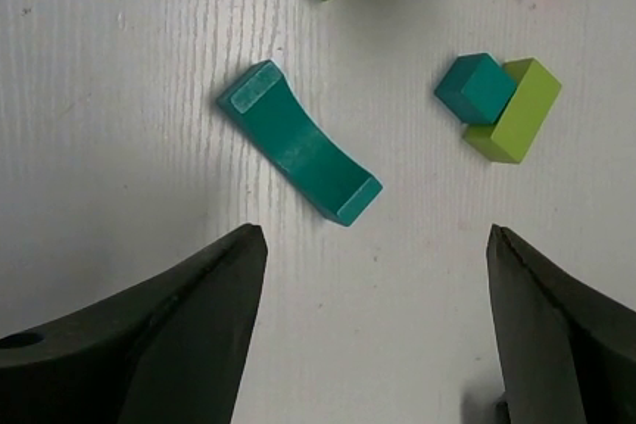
<question>If the lime-green block located at x=505, y=142 got shoved away from the curved teal bar, would it move to the right from the camera's view?</question>
<answer>yes</answer>
<question>Turn this picture upside down. Is the curved teal bar then on the left or right of the teal cube located at x=476, y=87?</question>
<answer>right</answer>
<question>Suppose another picture is butted against this photo's right edge. Is the teal cube located at x=476, y=87 nearer that shared border than the opposite edge?</question>
<answer>yes</answer>
<question>Suppose the picture is rotated 180 degrees. Which side of the gripper would the lime-green block located at x=505, y=142 then be on, right or left?</question>
<answer>left</answer>
